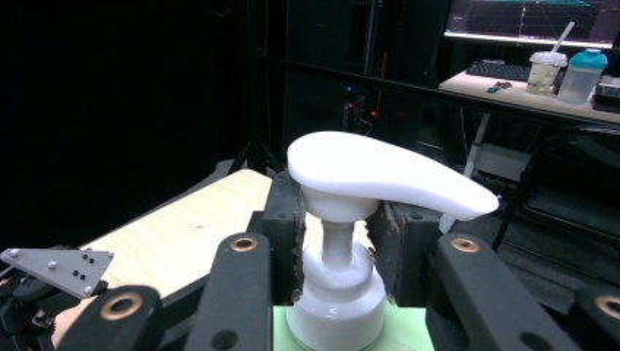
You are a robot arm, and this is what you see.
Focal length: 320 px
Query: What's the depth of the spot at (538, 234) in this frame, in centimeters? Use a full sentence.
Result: The depth of the spot at (538, 234) is 157.5 centimeters.
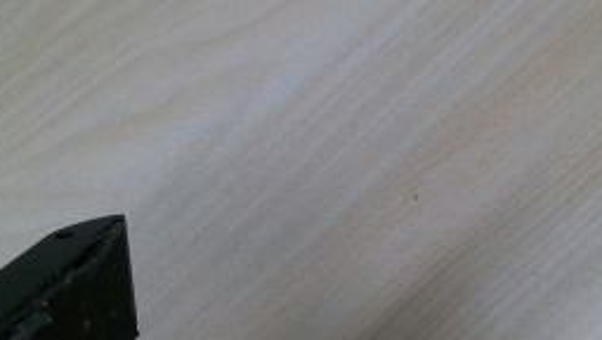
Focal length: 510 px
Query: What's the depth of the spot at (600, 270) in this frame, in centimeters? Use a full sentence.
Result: The depth of the spot at (600, 270) is 13.5 centimeters.
